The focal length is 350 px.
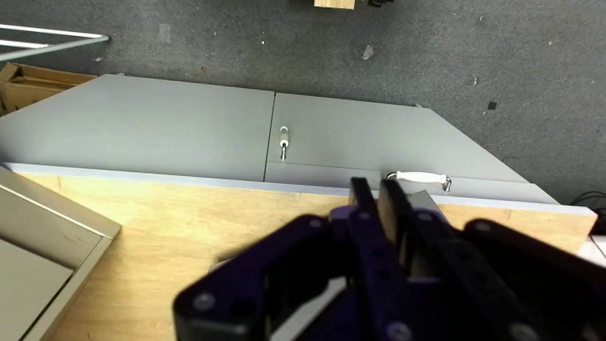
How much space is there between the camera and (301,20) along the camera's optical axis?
1.421 metres

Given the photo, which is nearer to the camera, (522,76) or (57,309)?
(57,309)

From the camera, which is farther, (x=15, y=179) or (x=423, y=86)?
(x=423, y=86)

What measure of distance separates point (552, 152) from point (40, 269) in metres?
2.089

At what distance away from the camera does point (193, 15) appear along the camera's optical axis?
1.399 meters

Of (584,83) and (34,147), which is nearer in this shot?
(34,147)

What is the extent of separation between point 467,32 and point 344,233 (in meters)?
1.623

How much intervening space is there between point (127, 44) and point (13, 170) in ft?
3.394

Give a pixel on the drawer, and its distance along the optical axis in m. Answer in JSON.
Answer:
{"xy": [467, 188], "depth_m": 0.760}

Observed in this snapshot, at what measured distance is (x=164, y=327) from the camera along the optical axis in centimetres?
8.1

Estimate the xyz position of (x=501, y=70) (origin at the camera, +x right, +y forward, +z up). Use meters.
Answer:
(0.882, 1.561, 0.454)

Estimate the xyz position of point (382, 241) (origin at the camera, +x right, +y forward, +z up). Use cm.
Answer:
(2.5, 10.9, -2.2)

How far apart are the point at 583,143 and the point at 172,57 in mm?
2013

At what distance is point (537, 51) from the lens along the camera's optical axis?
152.2 centimetres

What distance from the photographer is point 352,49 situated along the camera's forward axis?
148.1cm

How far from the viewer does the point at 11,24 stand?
1408 millimetres

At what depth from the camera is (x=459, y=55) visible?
151.6cm

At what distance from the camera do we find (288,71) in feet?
4.951
